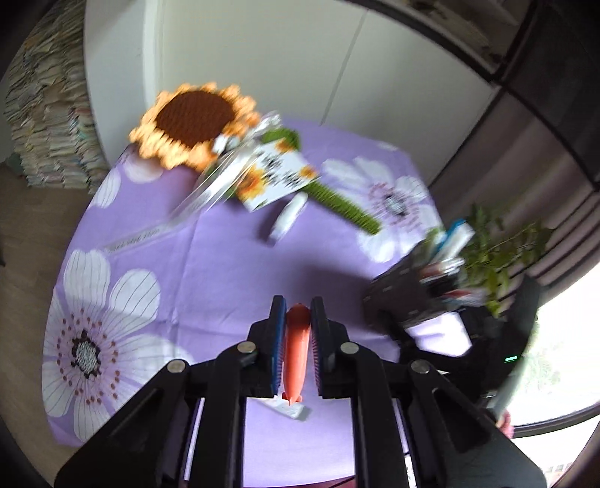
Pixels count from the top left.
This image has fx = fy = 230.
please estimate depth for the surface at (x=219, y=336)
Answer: Roughly 19.8 centimeters from the viewpoint.
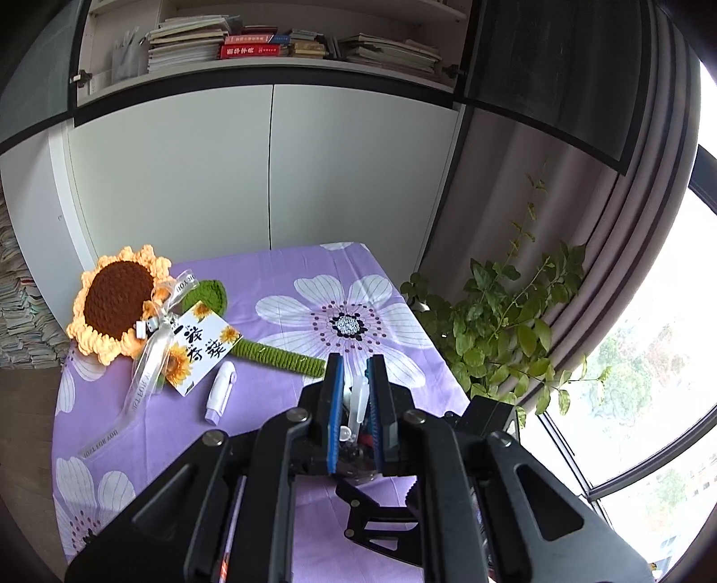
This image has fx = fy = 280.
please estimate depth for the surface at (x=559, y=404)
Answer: Roughly 51.2 centimeters from the viewpoint.
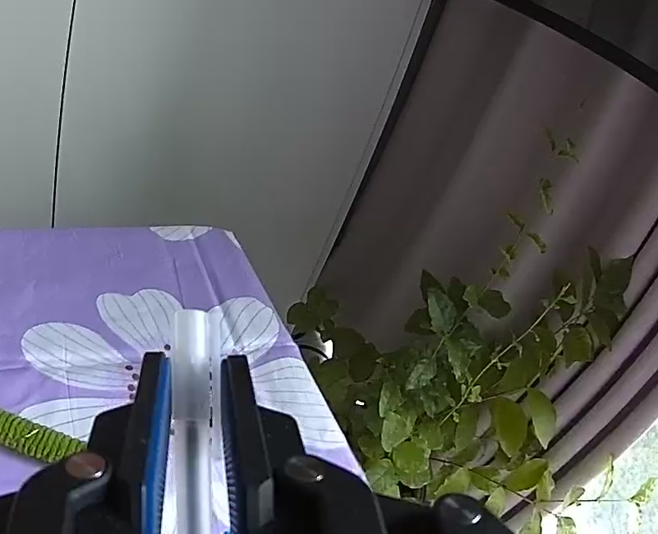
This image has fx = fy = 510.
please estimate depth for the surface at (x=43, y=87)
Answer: Roughly 52.2 centimeters from the viewpoint.
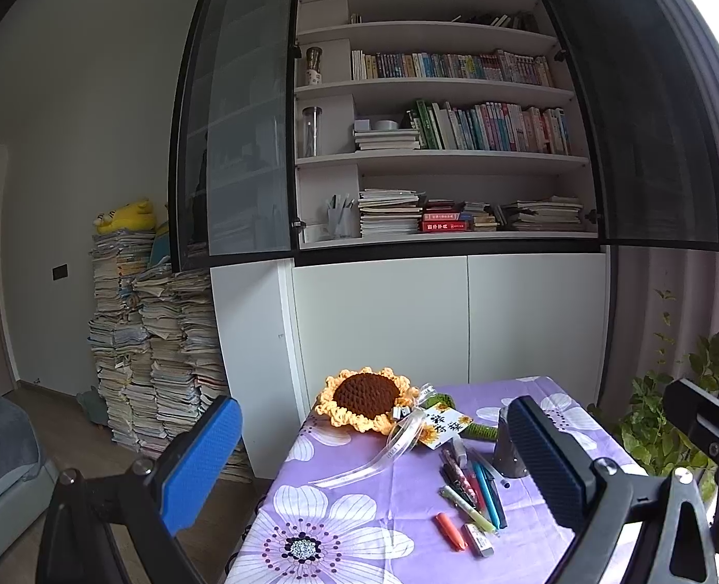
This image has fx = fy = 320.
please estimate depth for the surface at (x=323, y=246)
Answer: Roughly 93.9 centimeters from the viewpoint.
